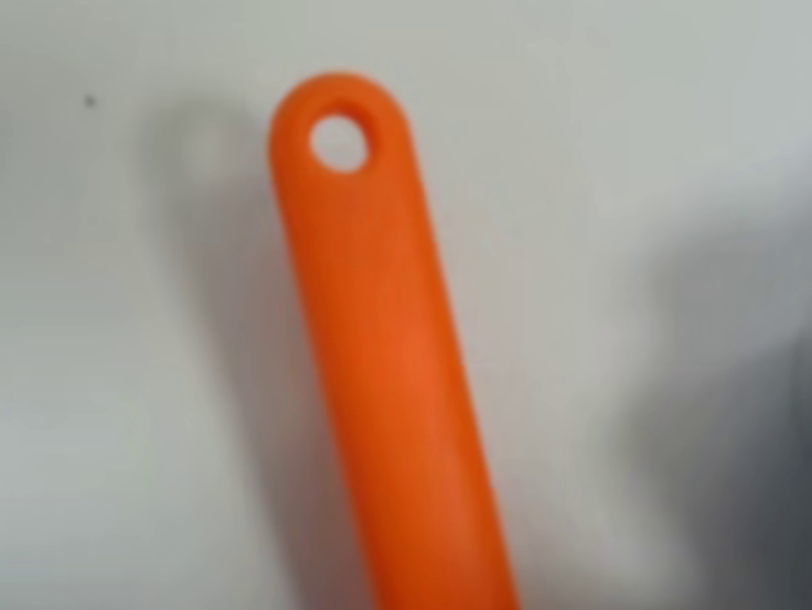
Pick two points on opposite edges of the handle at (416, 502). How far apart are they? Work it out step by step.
Real span ≈ 1.4 cm
Endpoints: (354, 517), (489, 485)
Apparent span = √((489 − 354)² + (517 − 485)²) = 139 px
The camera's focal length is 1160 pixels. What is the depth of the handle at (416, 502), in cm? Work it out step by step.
Distance = focal length × real span / apparent span = 1160 × 1.4 / 139 = 11.7 cm
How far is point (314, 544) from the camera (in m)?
0.124
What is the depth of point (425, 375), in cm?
11.2
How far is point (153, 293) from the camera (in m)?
0.123
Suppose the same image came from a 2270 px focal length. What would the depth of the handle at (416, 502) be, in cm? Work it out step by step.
Distance = focal length × real span / apparent span = 2270 × 1.4 / 139 = 22.9 cm
